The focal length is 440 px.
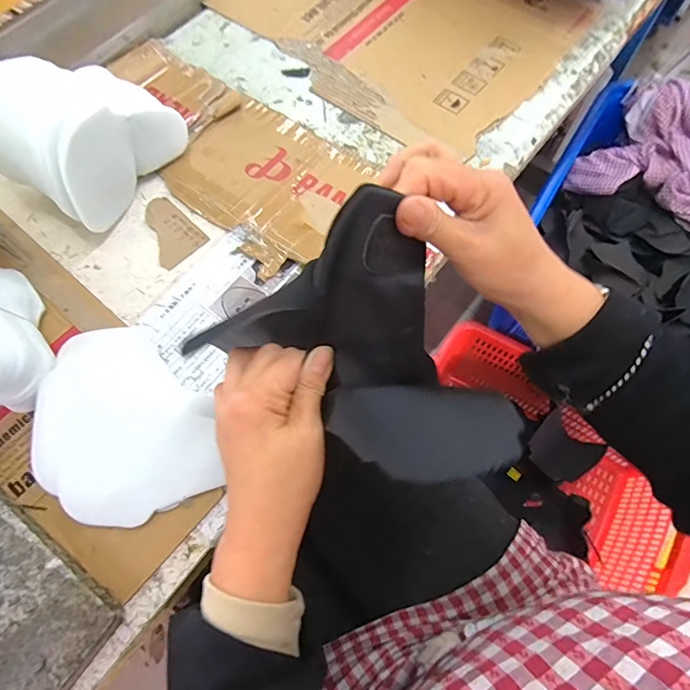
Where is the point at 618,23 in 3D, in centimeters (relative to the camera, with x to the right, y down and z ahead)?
(39.6, -46.6, 66.2)

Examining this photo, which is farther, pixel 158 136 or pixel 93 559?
pixel 158 136

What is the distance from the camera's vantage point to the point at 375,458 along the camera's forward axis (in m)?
0.226

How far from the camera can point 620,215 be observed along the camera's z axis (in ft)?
3.612

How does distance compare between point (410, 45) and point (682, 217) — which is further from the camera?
point (682, 217)

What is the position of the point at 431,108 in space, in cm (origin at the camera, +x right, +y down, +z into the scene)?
(11.2, -30.8, 58.5)

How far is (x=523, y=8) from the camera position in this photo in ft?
2.213

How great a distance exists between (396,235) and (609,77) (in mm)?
1370

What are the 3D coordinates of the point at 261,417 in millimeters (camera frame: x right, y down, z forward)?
(-49, 42, 254)

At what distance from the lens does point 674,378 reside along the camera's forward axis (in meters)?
0.301

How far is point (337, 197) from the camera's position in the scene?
1.690ft

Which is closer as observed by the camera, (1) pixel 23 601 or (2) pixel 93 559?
(1) pixel 23 601

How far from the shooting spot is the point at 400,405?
0.266 m

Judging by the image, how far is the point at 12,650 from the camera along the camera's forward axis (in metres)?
0.326

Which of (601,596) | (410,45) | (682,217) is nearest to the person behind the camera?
(601,596)

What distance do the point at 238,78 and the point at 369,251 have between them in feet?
1.649

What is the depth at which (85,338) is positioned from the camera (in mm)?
429

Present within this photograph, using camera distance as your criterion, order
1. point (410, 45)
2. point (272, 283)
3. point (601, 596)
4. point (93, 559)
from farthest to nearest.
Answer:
point (410, 45) → point (272, 283) → point (93, 559) → point (601, 596)

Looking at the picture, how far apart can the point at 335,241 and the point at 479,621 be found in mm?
363

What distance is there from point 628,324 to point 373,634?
0.358m

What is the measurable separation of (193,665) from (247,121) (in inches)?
22.44

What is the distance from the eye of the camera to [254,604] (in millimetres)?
237

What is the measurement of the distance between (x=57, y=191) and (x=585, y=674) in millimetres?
560
